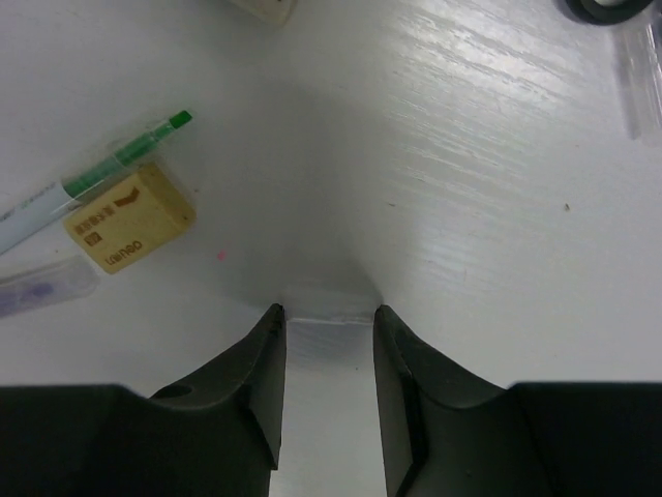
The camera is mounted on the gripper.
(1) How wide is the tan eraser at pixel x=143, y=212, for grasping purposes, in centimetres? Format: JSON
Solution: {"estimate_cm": 2.1}
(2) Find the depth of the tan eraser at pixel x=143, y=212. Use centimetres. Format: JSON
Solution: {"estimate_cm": 11.8}
